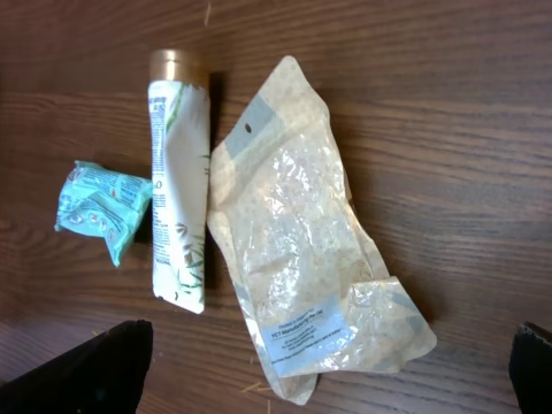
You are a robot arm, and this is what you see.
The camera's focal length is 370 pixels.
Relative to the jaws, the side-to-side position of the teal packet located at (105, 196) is 21.5 cm to the left.
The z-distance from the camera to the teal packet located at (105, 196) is 35.4 cm.
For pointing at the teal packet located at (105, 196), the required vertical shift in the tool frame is down.
